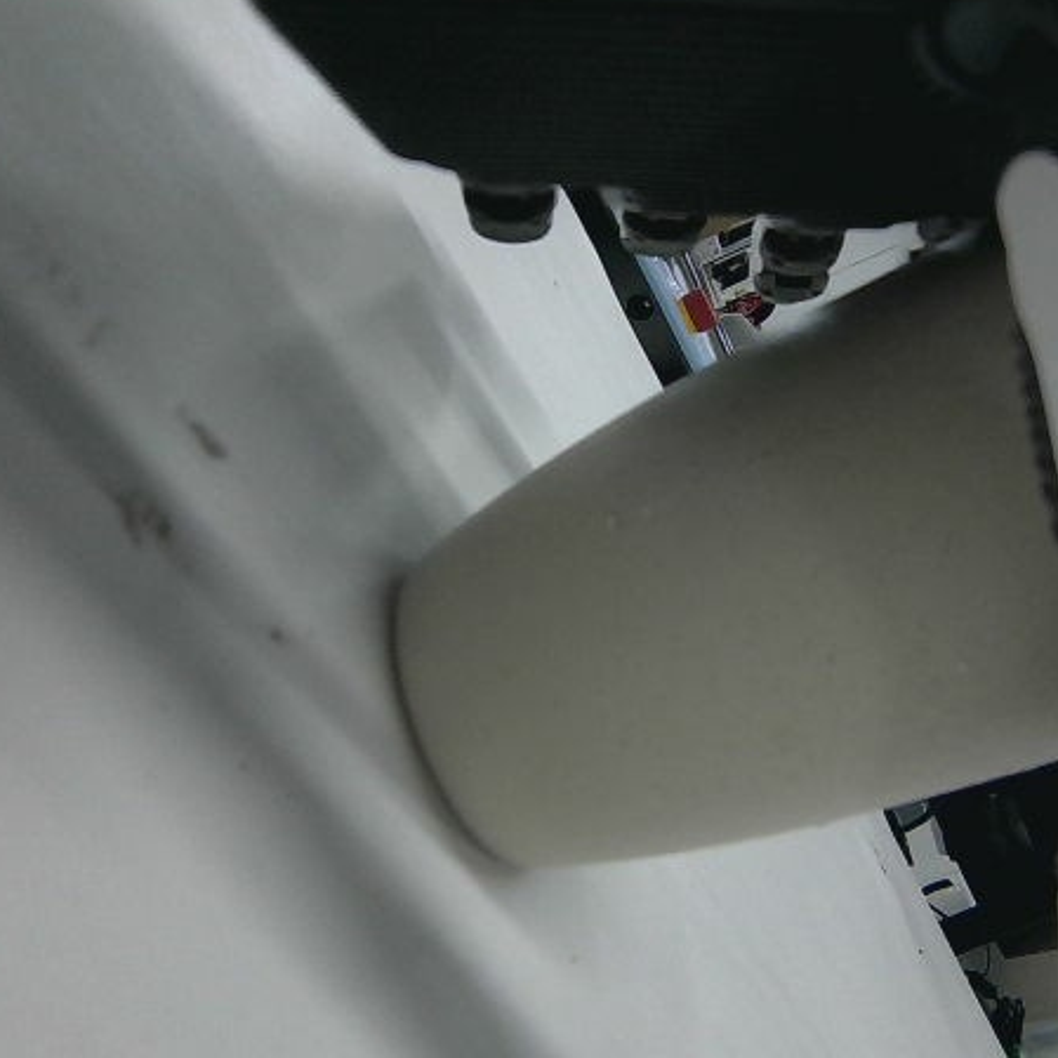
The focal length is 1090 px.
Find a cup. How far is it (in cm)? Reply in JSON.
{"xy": [759, 611], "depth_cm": 13.0}
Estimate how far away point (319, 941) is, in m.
0.116
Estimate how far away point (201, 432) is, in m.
0.135
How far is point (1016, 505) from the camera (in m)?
0.119
